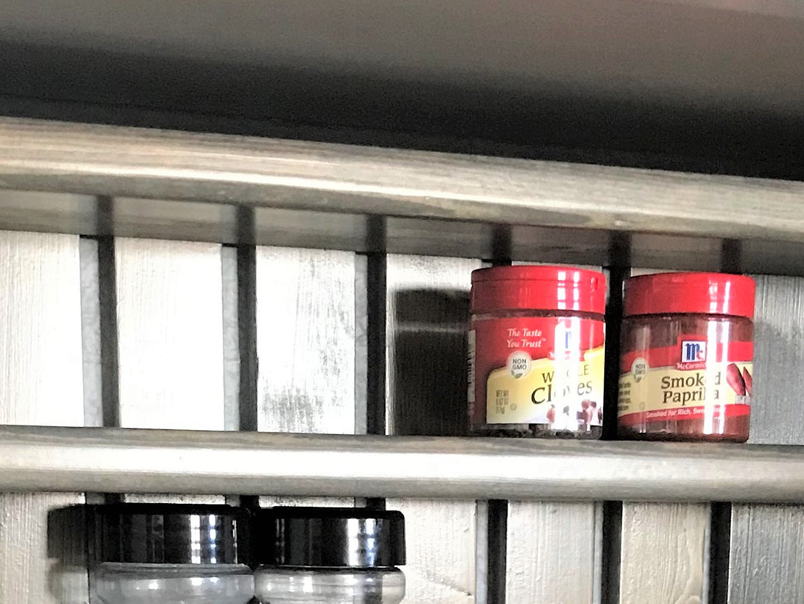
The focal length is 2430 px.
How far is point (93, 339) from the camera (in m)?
0.81
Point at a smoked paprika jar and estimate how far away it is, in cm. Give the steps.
Position in the image: (686, 355)
Edge pixels: (677, 437), (696, 272)
Apparent size = √((696 - 677)² + (437 - 272)²) = 166 px
Real size ≈ 5.4 cm
Distance from the camera = focal length · real size / apparent size = 2430 · 5.4 / 166 = 79.0 cm
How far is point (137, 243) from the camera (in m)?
0.80
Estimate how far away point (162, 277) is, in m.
0.80
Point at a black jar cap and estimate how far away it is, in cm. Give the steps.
Position in the image: (328, 538)
Edge pixels: (253, 536), (402, 538)
Apparent size = √((402 - 253)² + (538 - 536)²) = 149 px
Real size ≈ 4.7 cm
Distance from the camera = focal length · real size / apparent size = 2430 · 4.7 / 149 = 76.7 cm
